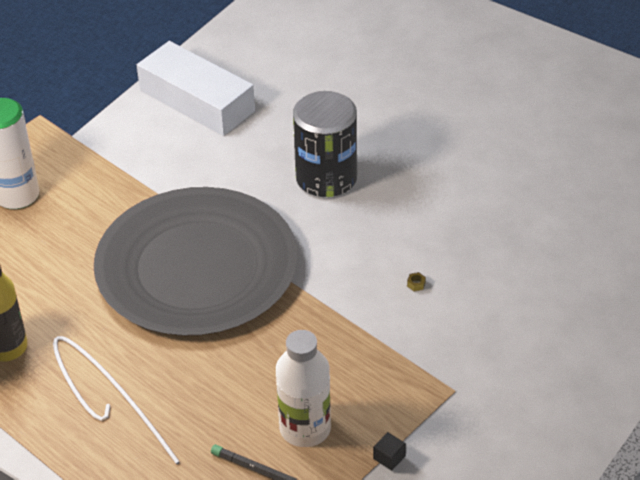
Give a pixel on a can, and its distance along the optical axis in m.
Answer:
[325,143], 1.743 m

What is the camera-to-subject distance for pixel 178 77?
1903mm

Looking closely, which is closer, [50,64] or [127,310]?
[127,310]

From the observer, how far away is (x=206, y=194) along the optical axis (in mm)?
1796

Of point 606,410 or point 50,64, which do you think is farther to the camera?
point 50,64

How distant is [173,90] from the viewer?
6.243 feet

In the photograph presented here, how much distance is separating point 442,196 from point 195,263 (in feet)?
1.01

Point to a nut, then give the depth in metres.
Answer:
[416,278], 1.712 metres

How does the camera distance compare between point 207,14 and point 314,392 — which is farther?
point 207,14

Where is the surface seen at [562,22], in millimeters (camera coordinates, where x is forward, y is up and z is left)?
(3071, 438, -488)

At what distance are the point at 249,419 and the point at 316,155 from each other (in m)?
0.34

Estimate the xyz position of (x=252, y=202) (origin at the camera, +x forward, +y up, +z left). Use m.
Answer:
(1.783, 0.044, 0.079)

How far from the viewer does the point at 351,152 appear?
177.4 cm

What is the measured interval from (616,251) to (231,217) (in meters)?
0.44

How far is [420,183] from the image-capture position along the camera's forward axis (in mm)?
1825

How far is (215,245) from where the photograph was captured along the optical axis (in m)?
1.75

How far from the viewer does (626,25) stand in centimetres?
306.0

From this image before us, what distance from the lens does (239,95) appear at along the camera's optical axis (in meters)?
1.88

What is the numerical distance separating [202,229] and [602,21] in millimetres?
1540
